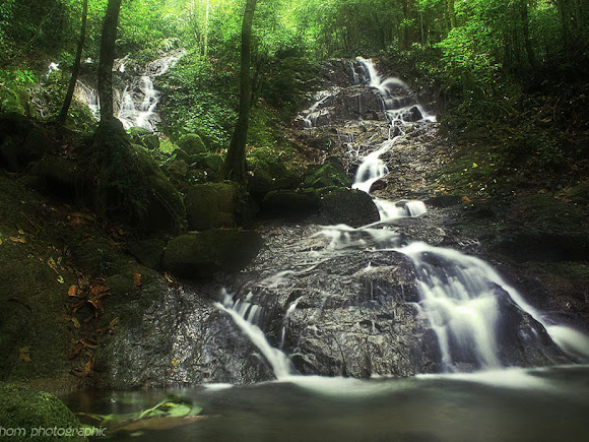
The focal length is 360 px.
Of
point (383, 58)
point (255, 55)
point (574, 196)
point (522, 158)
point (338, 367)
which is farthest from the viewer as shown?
point (383, 58)

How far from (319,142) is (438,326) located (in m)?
12.3

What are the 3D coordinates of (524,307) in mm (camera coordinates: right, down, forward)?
(3909, 1468, 6127)

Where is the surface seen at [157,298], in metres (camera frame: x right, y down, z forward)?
(-2.15, 1.21, 5.60)

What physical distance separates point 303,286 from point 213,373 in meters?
2.12

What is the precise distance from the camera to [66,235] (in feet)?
18.7

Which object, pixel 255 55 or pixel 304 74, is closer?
pixel 255 55

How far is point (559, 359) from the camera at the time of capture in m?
5.19

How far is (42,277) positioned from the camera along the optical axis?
15.4 feet

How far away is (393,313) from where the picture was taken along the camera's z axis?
5620mm

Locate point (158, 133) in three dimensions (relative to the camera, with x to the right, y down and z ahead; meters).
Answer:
(-5.86, -3.77, 15.39)

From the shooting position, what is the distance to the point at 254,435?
3234 mm

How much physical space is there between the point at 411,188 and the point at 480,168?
2229 millimetres

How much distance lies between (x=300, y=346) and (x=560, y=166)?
356 inches

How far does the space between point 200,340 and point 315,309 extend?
182cm

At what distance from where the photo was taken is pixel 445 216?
32.1ft

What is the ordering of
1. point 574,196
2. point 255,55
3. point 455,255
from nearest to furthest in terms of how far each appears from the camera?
point 455,255, point 574,196, point 255,55

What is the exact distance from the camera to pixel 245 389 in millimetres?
4509

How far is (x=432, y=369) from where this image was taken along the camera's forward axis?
4967 millimetres

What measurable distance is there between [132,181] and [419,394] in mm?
5981

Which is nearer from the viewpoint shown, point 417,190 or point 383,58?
point 417,190

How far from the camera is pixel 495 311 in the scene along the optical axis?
5.73 metres

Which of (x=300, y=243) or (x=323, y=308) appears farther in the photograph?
(x=300, y=243)
